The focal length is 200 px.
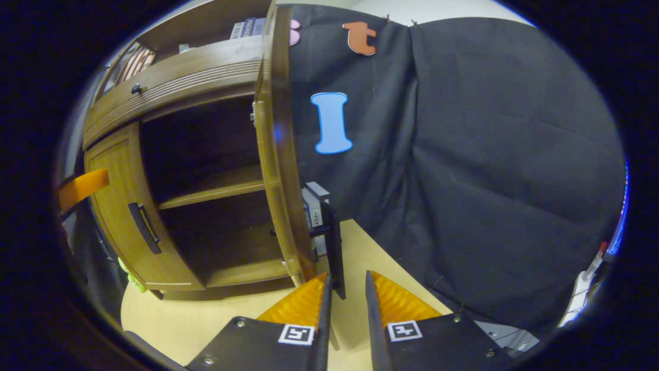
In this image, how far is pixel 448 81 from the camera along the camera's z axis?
0.615 m

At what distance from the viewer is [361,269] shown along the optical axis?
0.519 metres

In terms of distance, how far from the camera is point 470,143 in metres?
0.591

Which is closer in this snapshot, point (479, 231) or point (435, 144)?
point (479, 231)

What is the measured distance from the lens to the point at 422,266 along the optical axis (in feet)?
2.795

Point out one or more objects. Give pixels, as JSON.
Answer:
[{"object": "floor", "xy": [199, 322]}, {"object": "small box", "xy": [317, 215]}]

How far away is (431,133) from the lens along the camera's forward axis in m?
0.774

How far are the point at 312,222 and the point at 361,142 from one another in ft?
1.579

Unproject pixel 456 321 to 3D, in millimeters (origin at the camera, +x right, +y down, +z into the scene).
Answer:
(55, 68, 49)

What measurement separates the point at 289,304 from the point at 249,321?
0.102ft

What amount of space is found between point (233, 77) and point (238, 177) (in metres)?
0.297

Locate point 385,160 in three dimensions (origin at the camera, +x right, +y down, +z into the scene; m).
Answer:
(0.259, -0.134, 0.862)

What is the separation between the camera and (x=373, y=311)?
78 mm

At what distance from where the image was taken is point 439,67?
2.067 ft

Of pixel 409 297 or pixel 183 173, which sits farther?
pixel 183 173

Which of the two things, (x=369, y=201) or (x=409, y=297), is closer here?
(x=409, y=297)

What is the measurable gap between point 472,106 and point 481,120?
80 mm

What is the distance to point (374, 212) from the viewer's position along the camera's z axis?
35.34 inches
